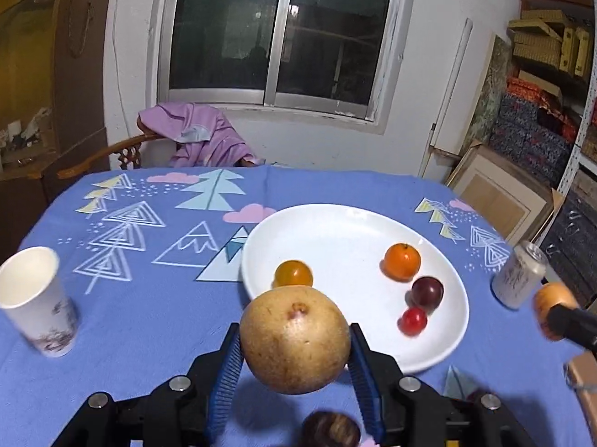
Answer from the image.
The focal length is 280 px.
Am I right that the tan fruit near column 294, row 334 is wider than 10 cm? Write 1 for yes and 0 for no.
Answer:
0
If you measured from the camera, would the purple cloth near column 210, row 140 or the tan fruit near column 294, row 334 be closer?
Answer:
Looking at the purple cloth near column 210, row 140 and the tan fruit near column 294, row 334, what sits nearer the lens is the tan fruit.
